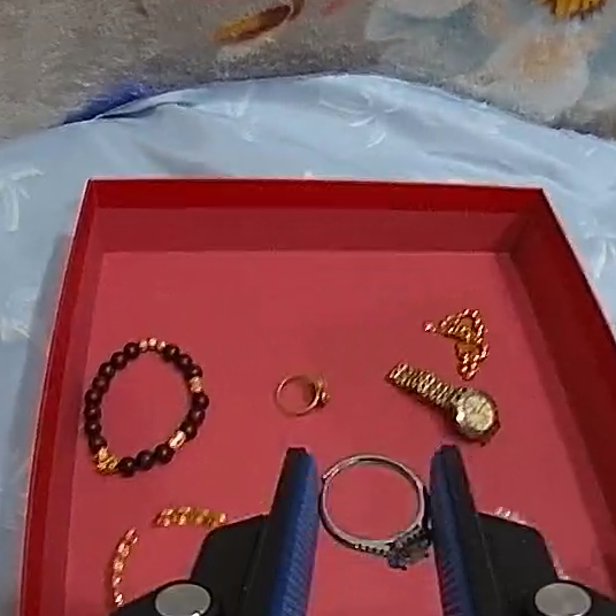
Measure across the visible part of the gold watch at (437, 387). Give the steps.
Physical span ≈ 5.4 cm
Endpoints: (405, 364), (496, 432)
Span in the image = √((496 − 405)² + (432 − 364)²) = 114 px
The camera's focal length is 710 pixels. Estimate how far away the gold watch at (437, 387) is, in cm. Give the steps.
Depth = focal length × physical span / span in the image = 710 × 5.4 / 114 = 33.6 cm
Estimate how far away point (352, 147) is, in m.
0.423
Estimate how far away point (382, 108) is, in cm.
43.0
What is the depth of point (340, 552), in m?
0.266
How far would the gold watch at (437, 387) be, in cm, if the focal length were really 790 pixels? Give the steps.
Depth = focal length × physical span / span in the image = 790 × 5.4 / 114 = 37.4 cm
